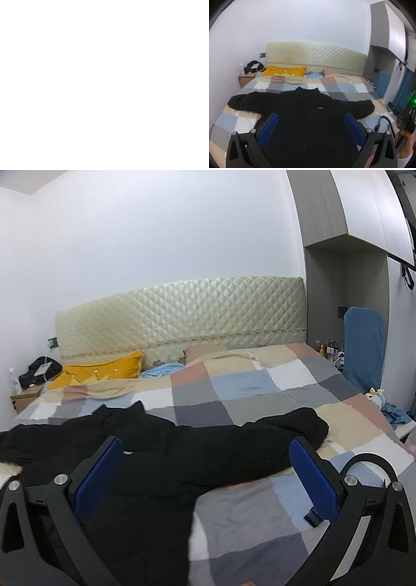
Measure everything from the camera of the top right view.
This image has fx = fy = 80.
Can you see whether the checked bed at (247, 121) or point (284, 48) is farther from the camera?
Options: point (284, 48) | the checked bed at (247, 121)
point (284, 48)
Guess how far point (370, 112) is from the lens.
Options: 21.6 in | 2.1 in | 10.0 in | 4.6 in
21.6 in
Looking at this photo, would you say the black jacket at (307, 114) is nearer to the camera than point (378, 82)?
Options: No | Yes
Yes
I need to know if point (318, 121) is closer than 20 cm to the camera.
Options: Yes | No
No
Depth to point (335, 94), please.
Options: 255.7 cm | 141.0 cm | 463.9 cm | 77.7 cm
77.7 cm
